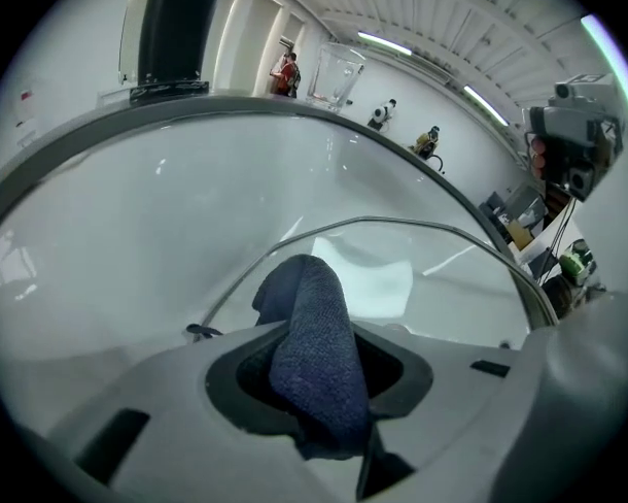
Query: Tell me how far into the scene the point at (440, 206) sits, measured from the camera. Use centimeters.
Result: 19.7 cm
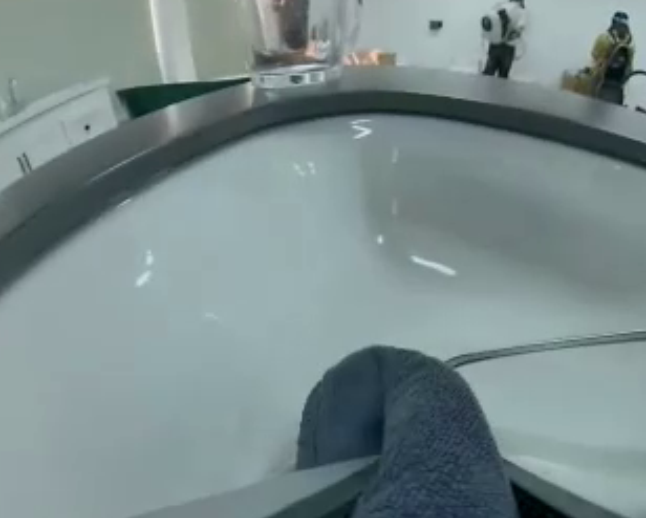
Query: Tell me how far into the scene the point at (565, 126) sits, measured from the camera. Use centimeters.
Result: 12.3 cm
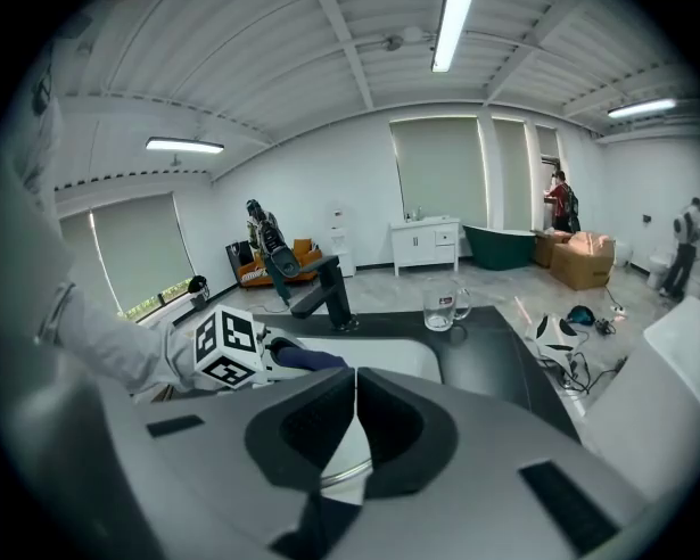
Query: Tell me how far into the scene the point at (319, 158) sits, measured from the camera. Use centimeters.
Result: 252.3 cm
